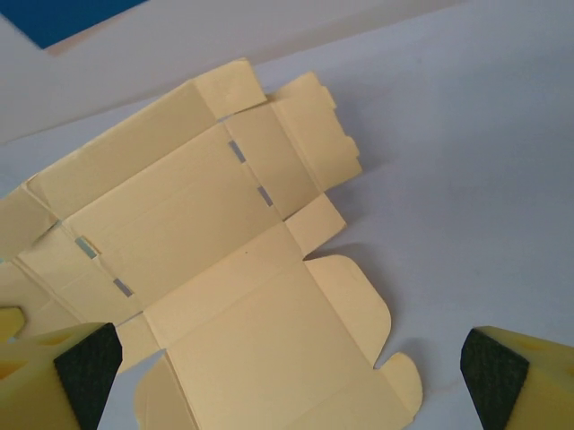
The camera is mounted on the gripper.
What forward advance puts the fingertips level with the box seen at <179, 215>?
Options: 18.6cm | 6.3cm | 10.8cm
18.6cm
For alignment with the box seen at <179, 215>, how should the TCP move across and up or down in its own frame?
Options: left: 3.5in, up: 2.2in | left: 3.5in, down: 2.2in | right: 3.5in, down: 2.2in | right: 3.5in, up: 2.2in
left: 3.5in, down: 2.2in
